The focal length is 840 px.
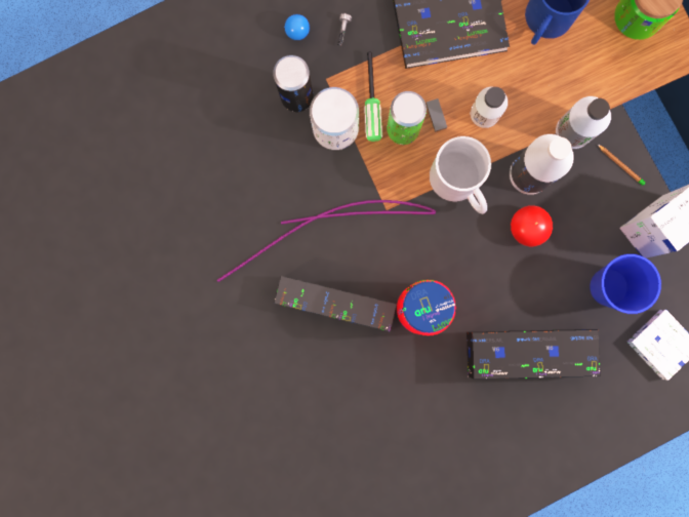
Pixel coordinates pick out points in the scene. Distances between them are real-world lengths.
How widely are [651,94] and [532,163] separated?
955 mm

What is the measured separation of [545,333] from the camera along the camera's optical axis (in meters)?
1.266

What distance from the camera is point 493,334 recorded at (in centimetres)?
126.7

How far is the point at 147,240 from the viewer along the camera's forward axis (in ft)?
4.433

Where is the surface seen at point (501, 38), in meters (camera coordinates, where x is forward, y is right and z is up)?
(1.347, 0.254, 0.354)

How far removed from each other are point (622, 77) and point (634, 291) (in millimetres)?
353

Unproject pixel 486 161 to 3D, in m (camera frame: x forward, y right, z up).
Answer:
(1.264, 0.215, 0.146)

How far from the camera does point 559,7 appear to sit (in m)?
1.369

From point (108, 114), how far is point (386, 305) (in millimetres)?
548

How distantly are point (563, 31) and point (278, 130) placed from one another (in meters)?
0.487

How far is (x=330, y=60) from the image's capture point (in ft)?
4.498

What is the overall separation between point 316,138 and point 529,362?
0.486 metres

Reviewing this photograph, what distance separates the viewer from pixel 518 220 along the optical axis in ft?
4.259

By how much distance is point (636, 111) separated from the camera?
1.996 m

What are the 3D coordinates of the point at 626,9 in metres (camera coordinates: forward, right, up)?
(1.307, 0.443, 0.390)

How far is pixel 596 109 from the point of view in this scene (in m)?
1.213

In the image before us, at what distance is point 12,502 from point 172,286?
417 mm

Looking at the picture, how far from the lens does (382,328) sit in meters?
1.297
